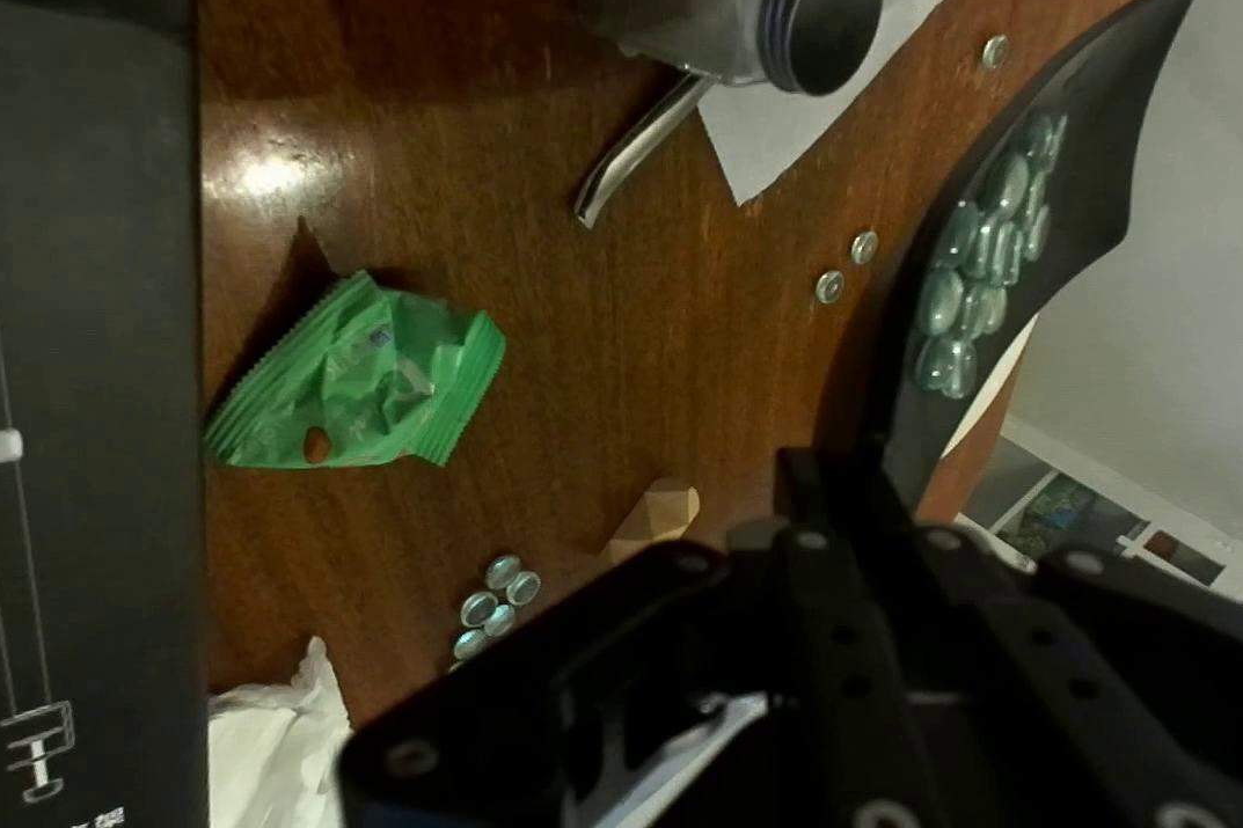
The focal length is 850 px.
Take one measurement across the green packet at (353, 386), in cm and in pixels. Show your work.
Actual size ≈ 8.3 cm
Edge pixels: (264, 357), (466, 424)
Size in the image = sqrt((466 - 264)^2 + (424 - 357)^2) = 213 px
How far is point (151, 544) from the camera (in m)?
0.229
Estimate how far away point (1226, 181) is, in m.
1.814
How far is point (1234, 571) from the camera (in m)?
2.272
